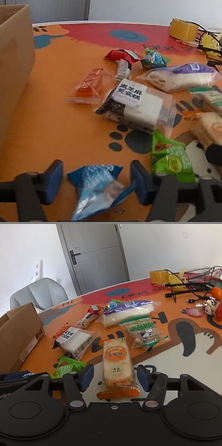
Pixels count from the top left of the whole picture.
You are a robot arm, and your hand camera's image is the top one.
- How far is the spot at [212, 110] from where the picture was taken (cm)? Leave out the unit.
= 25.3
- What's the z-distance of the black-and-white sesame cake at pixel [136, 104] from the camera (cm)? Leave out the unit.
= 21.0
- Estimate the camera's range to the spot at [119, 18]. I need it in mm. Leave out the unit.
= 1514
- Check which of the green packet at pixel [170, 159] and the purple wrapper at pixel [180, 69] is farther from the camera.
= purple wrapper
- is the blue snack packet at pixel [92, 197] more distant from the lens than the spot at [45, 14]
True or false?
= false
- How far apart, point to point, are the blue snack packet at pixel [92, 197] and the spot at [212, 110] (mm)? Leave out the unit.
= 201
